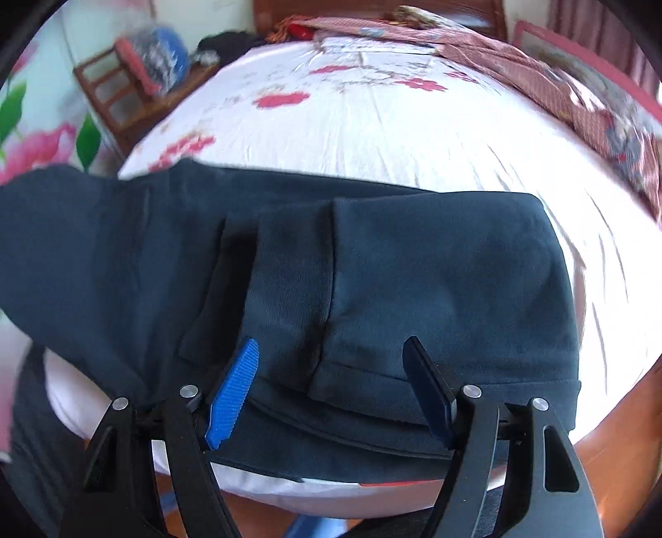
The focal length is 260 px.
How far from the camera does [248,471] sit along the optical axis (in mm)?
127

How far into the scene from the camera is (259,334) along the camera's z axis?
0.14 meters

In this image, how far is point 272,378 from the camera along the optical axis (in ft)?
0.44

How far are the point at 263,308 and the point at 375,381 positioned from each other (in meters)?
0.07

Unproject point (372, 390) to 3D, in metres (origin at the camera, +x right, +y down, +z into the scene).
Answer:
(0.022, 0.060, 0.125)

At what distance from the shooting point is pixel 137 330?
0.17 m

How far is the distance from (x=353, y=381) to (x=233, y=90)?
0.64m

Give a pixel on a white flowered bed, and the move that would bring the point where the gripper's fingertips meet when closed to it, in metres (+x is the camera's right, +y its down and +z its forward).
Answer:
(371, 123), offset (0.054, -0.248, 0.173)

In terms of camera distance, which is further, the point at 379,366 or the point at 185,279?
the point at 185,279

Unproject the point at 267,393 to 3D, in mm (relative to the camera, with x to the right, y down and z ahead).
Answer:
(-36, 66, 133)

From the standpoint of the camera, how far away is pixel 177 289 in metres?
0.19

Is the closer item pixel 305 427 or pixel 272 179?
pixel 305 427

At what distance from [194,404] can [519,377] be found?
17.8 cm

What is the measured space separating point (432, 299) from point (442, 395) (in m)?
0.09

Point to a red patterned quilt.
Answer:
[554,78]

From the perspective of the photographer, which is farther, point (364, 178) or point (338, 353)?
point (364, 178)

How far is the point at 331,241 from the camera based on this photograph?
0.502 feet

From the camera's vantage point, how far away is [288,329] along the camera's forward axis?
0.14 meters

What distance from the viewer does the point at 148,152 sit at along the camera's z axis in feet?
1.10
